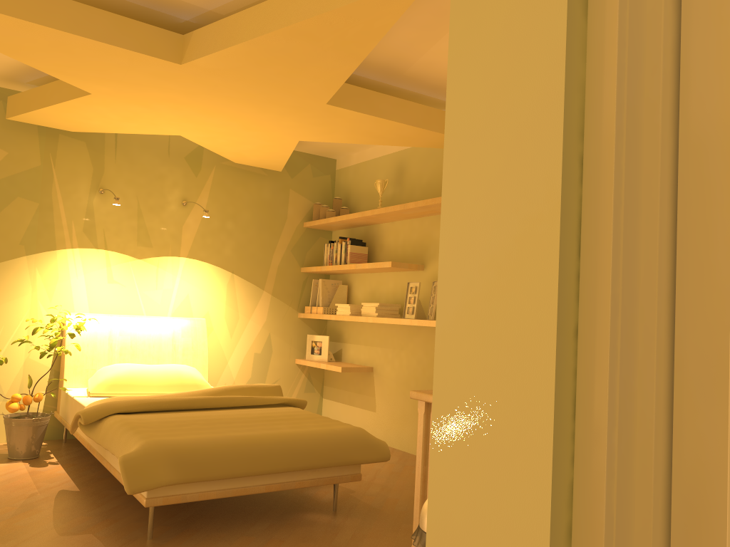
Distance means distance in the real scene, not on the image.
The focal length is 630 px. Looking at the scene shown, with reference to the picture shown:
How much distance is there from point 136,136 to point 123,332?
1.48 metres

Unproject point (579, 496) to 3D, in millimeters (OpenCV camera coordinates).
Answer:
(397, 413, 1171)

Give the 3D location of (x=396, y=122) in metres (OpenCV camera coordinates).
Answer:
(0.19, -0.91, 3.82)

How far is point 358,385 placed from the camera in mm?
5211

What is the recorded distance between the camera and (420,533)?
1.70 m

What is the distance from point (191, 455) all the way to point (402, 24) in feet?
7.23

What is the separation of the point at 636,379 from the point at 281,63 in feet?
7.70

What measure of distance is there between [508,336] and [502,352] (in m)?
0.04

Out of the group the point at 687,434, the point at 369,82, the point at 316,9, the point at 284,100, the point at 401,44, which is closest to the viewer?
the point at 687,434

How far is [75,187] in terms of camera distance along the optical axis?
4546 mm

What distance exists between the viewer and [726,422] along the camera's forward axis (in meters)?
1.09

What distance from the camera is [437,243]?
454cm

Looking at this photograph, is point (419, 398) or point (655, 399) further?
point (419, 398)

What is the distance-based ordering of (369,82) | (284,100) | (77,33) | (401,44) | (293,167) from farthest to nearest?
(293,167)
(369,82)
(284,100)
(401,44)
(77,33)

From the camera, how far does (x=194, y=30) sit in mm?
3034

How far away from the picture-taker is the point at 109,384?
400cm

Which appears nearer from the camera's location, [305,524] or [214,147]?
[305,524]

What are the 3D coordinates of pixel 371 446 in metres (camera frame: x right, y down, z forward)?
(0.03, 0.84, 3.07)

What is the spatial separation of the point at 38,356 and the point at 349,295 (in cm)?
241

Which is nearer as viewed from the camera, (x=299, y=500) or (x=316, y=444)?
(x=316, y=444)

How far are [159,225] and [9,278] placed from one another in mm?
1088

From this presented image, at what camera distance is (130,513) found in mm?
2964

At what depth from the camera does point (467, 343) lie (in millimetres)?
1363
